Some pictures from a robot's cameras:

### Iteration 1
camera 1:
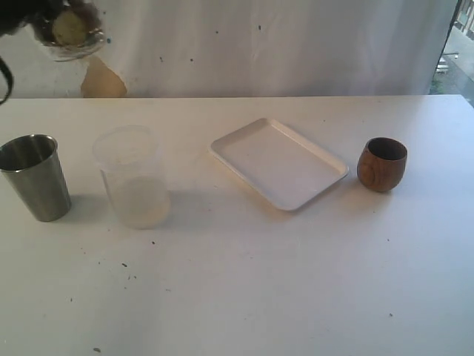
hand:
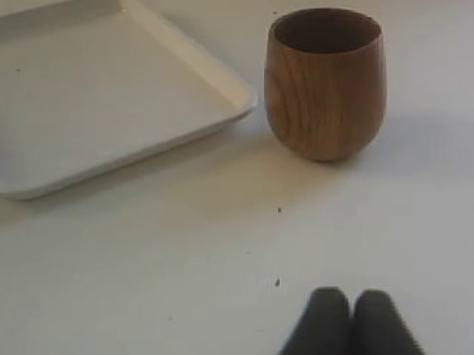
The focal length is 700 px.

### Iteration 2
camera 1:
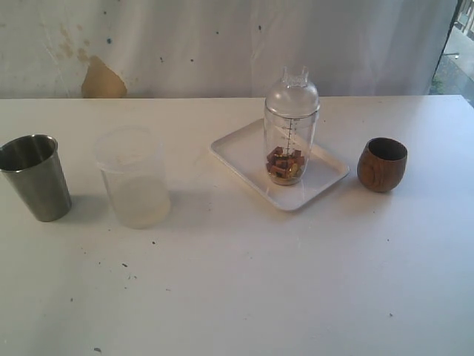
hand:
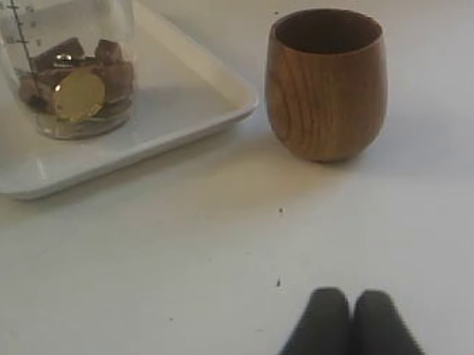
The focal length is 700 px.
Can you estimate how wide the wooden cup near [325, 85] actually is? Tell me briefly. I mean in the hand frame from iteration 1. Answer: 7.8 cm, roughly.
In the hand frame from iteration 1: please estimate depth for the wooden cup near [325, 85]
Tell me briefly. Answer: About 42.3 cm from the camera.
